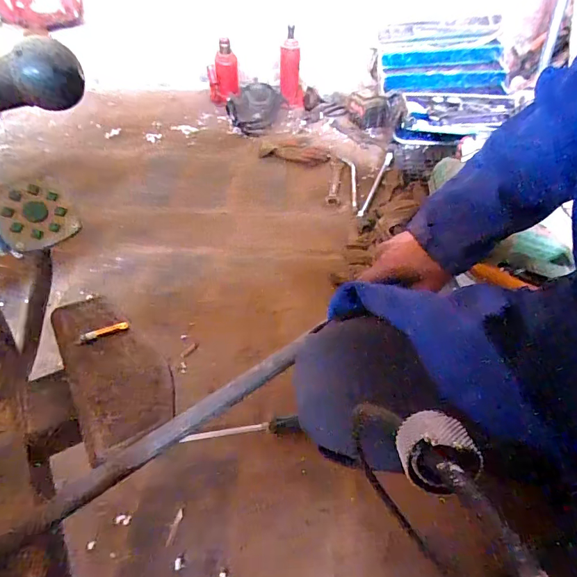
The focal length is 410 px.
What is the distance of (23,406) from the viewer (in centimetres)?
42.5

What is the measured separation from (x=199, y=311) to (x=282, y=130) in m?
0.94

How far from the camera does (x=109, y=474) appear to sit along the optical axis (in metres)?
0.34

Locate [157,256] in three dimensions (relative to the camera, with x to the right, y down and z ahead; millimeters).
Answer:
(-314, -77, 989)

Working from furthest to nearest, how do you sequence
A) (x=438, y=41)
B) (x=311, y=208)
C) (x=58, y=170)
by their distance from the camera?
(x=438, y=41) > (x=58, y=170) > (x=311, y=208)

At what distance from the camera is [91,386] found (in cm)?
42.0

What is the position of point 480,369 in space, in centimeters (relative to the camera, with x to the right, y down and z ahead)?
(16.3, 6.9, 34.3)

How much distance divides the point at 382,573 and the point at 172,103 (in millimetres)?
1585

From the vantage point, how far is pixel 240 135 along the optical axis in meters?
1.45

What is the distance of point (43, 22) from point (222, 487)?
5.326ft

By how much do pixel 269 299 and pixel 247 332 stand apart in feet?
0.34

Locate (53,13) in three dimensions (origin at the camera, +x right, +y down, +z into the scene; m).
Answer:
(-0.773, -0.905, 1.350)

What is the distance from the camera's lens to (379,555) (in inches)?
21.12

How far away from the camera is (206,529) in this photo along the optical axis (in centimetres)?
57.1

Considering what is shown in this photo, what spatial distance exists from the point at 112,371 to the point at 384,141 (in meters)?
1.33

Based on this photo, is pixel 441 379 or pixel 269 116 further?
pixel 269 116

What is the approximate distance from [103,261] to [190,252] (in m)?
0.20

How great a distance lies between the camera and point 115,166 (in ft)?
4.43

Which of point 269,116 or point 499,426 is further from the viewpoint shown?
point 269,116

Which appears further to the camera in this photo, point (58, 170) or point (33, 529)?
point (58, 170)

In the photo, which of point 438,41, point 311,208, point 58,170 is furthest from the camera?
point 438,41

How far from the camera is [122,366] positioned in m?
0.43

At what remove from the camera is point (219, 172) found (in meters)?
1.26
